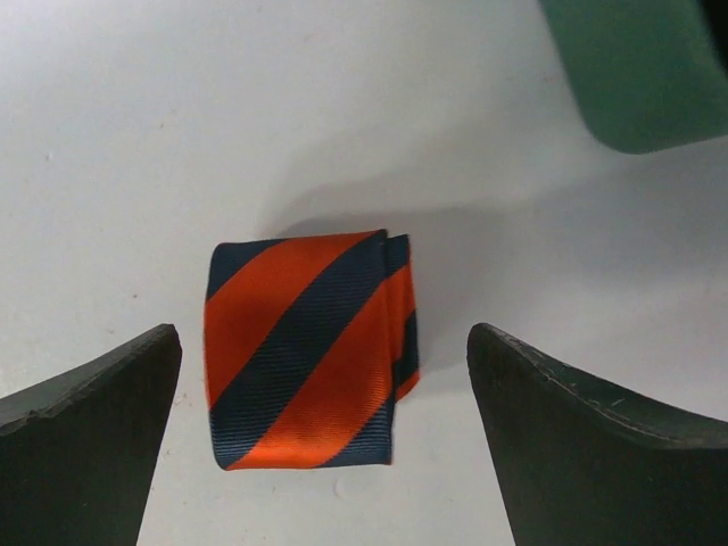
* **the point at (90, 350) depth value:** 21.3 cm
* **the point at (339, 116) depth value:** 21.3 cm
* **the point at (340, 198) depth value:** 21.4 cm
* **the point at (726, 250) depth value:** 22.2 cm
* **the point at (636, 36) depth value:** 15.7 cm
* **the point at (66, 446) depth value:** 8.1 cm
